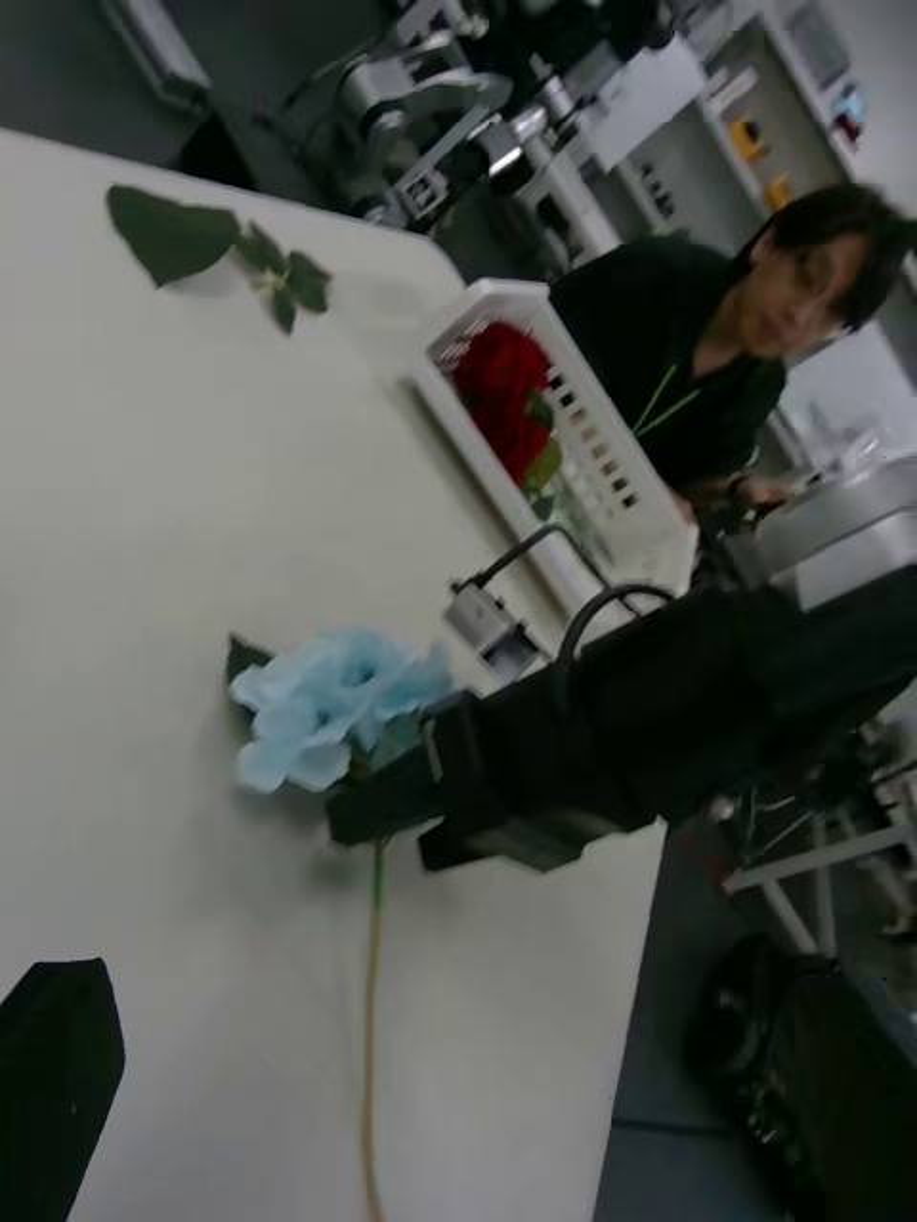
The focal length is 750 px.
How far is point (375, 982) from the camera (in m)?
0.38
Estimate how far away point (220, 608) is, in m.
0.41
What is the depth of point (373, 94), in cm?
187.8
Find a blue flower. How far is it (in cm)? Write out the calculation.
Position in the image: (329, 705)
Edge pixels: (310, 641), (359, 760)
Size in pixels = sqrt((359 - 310)^2 + (760 - 641)^2) = 129 px
Physical size ≈ 6.5 cm
Distance from the camera = focal length * physical size / size in pixels = 750 * 6.5 / 129 = 37.8 cm
